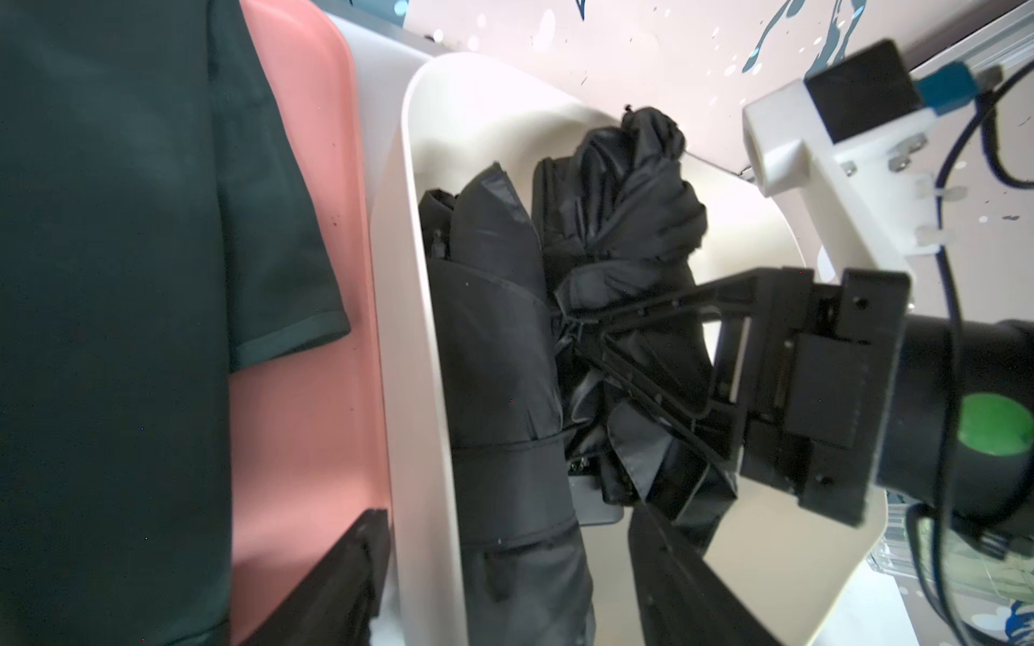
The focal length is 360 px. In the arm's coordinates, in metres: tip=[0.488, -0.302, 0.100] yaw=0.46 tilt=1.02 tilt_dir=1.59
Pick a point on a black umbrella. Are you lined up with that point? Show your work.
Black umbrella: pixel (525, 568)
Where the gripper would land if lowered vertically: (474, 516)
Gap right in the picture ≈ 0.018 m
Gap up in the picture ≈ -0.015 m
Picture right, in the arm's axes = (cos(yaw), sin(yaw)) = (cos(0.46), sin(0.46)) = (0.896, 0.444)
Picture up, in the arm's axes = (-sin(yaw), cos(yaw)) = (-0.444, 0.896)
Move = gap right * picture right + gap up * picture up = 0.018 * (0.896, 0.444) + (-0.015) * (-0.444, 0.896) = (0.023, -0.005) m
Target = tip + move = (0.488, -0.302) + (0.023, -0.005) = (0.511, -0.307) m
Distance to move = sqrt(0.023^2 + (-0.005)^2) = 0.024 m
Lined up (within 0.02 m)? 0.024 >= 0.02, so no
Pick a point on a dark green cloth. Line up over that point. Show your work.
Dark green cloth: pixel (167, 276)
Where the gripper would land if lowered vertically: (474, 516)
Gap right in the picture ≈ -0.095 m
Gap up in the picture ≈ 0.069 m
Picture right, in the arm's axes = (cos(yaw), sin(yaw)) = (cos(0.46), sin(0.46)) = (0.896, 0.444)
Picture up, in the arm's axes = (-sin(yaw), cos(yaw)) = (-0.444, 0.896)
Move = gap right * picture right + gap up * picture up = -0.095 * (0.896, 0.444) + 0.069 * (-0.444, 0.896) = (-0.116, 0.020) m
Target = tip + move = (0.488, -0.302) + (-0.116, 0.020) = (0.372, -0.282) m
Distance to move = sqrt((-0.116)^2 + 0.020^2) = 0.118 m
Lined up before the move (within 0.02 m)? 0.118 >= 0.02, so no
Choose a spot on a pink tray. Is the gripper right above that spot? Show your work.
Pink tray: pixel (307, 402)
Where the gripper would land if lowered vertically: (474, 516)
Gap right in the picture ≈ -0.045 m
Gap up in the picture ≈ 0.037 m
Picture right, in the arm's axes = (cos(yaw), sin(yaw)) = (cos(0.46), sin(0.46)) = (0.896, 0.444)
Picture up, in the arm's axes = (-sin(yaw), cos(yaw)) = (-0.444, 0.896)
Move = gap right * picture right + gap up * picture up = -0.045 * (0.896, 0.444) + 0.037 * (-0.444, 0.896) = (-0.057, 0.013) m
Target = tip + move = (0.488, -0.302) + (-0.057, 0.013) = (0.431, -0.289) m
Distance to move = sqrt((-0.057)^2 + 0.013^2) = 0.058 m
Lined up (within 0.02 m)? 0.058 >= 0.02, so no
